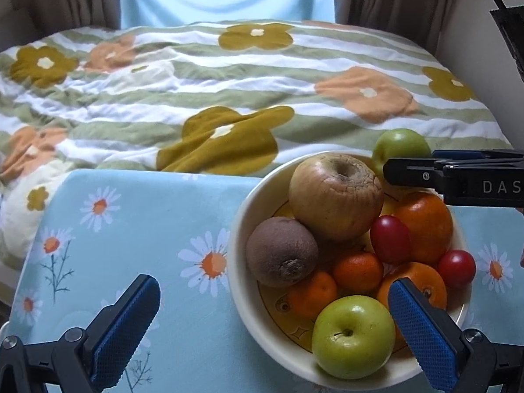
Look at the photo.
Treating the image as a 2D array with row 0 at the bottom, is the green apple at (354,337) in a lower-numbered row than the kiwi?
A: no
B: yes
B
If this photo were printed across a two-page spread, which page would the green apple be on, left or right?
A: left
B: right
B
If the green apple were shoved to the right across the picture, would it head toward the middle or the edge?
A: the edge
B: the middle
A
